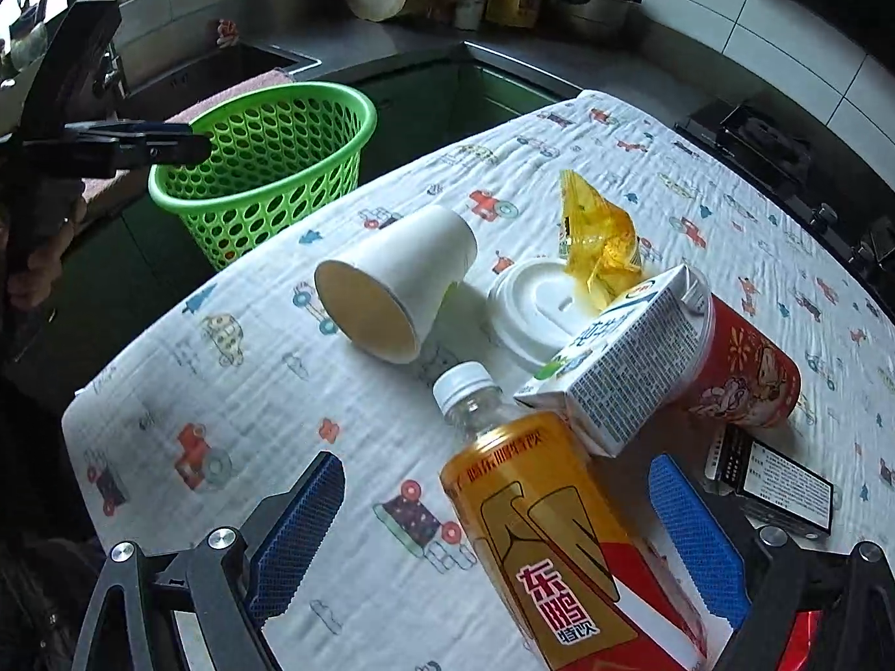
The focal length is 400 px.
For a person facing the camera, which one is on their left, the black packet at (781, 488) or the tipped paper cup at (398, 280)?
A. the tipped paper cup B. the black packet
B
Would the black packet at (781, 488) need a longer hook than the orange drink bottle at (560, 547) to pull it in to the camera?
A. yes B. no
A
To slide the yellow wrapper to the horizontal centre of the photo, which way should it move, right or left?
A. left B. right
A
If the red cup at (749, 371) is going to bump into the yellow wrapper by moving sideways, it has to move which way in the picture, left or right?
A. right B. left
B
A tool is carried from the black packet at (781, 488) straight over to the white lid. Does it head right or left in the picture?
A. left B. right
A
